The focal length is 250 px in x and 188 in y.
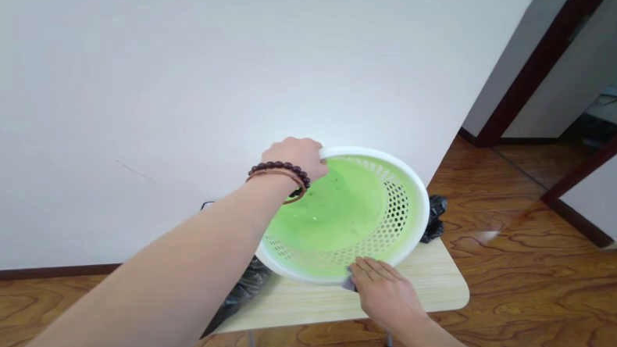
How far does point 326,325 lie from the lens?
748 millimetres

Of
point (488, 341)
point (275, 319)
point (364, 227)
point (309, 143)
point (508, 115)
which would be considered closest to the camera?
point (309, 143)

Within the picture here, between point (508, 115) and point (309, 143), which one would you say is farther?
point (508, 115)

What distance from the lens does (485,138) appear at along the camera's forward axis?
193.8 centimetres

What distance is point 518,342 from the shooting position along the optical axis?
66.7cm

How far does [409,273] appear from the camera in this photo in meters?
0.479

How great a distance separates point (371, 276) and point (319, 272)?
3.88 inches

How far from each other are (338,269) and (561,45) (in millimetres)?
1994

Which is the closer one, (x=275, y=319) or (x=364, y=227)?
(x=275, y=319)

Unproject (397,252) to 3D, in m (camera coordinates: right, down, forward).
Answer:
(0.148, 0.175, 0.379)

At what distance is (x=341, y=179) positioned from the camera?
2.096 ft

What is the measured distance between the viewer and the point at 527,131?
5.934ft

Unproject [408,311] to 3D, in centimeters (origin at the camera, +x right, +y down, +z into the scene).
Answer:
(12.1, 22.2, 26.3)

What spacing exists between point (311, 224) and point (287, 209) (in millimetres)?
81

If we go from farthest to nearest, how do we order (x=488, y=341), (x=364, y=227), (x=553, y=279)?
(x=553, y=279) > (x=488, y=341) > (x=364, y=227)

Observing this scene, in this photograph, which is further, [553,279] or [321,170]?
[553,279]

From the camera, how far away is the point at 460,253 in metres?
0.993

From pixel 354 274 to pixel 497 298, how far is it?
0.920 meters

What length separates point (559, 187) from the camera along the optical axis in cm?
122.6

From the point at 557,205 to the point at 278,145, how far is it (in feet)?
5.860

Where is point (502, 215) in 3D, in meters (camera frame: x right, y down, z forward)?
(1.098, 0.311, 1.240)

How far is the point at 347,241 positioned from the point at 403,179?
218 millimetres

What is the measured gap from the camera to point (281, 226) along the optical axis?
0.550m
